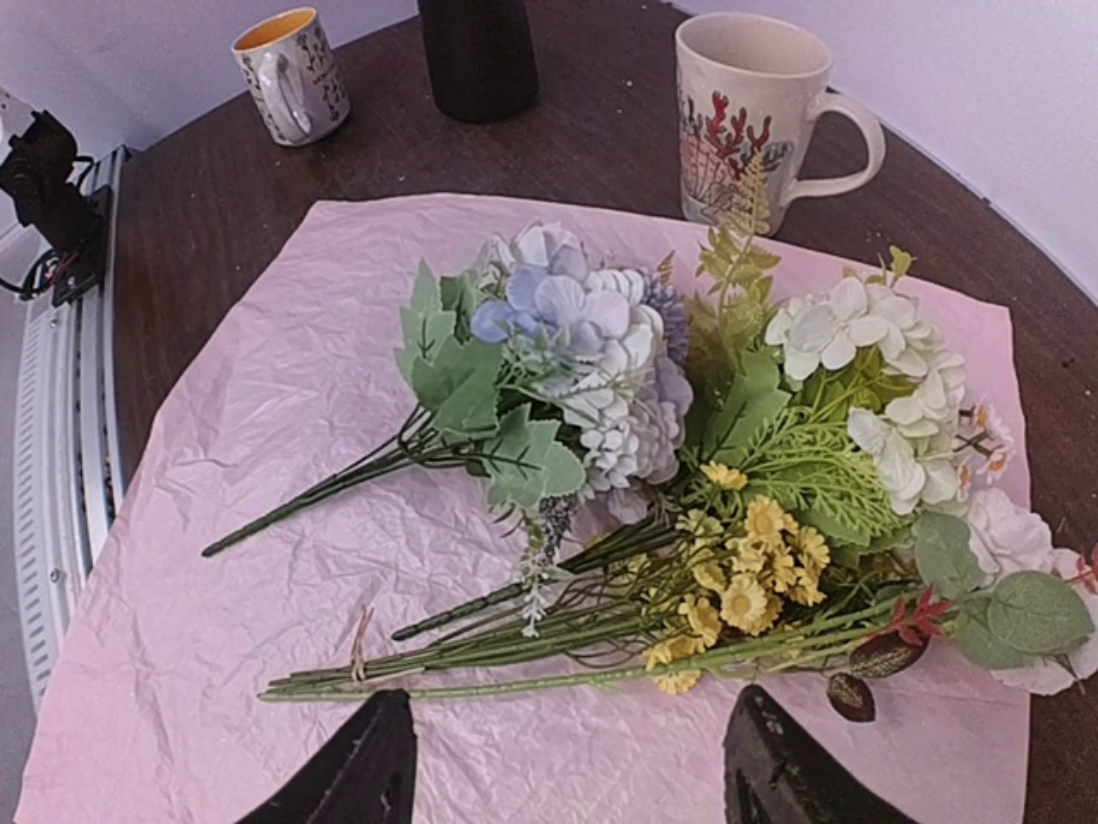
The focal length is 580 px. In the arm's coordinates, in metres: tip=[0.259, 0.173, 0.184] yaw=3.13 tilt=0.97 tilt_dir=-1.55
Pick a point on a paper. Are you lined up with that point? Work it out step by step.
Paper: at (155, 728)
Where the gripper would land, going straight down: (587, 727)
Offset right in the image ≈ -0.242 m
Offset up in the image ≈ -0.028 m
Image right, in the arm's axes = (cos(yaw), sin(yaw)) = (cos(3.13), sin(3.13)) = (-1.000, 0.012)
Image up, in the arm's axes = (-sin(yaw), cos(yaw)) = (-0.012, -1.000)
Move = offset right × image right + offset up × image up = -0.242 × (-1.000, 0.012) + (-0.028) × (-0.012, -1.000) = (0.242, 0.025) m
Target = tip + move = (0.259, 0.173) + (0.242, 0.025) = (0.501, 0.198) m
Distance to move = √(0.242² + 0.025²) = 0.243 m
Lined up (within 0.02 m)? 0.243 ≥ 0.02, so no
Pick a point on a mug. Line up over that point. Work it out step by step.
Mug: at (752, 95)
Where the gripper would land, going straight down: (587, 727)
Offset right in the image ≈ 0.103 m
Offset up in the image ≈ 0.280 m
Image right, in the arm's axes = (cos(yaw), sin(yaw)) = (cos(3.13), sin(3.13)) = (-1.000, 0.012)
Image up, in the arm's axes = (-sin(yaw), cos(yaw)) = (-0.012, -1.000)
Move = offset right × image right + offset up × image up = 0.103 × (-1.000, 0.012) + 0.280 × (-0.012, -1.000) = (-0.106, -0.279) m
Target = tip + move = (0.259, 0.173) + (-0.106, -0.279) = (0.153, -0.106) m
Distance to move = √((-0.106)² + (-0.279)²) = 0.298 m
Lined up before moving (within 0.02 m)? 0.298 ≥ 0.02, so no
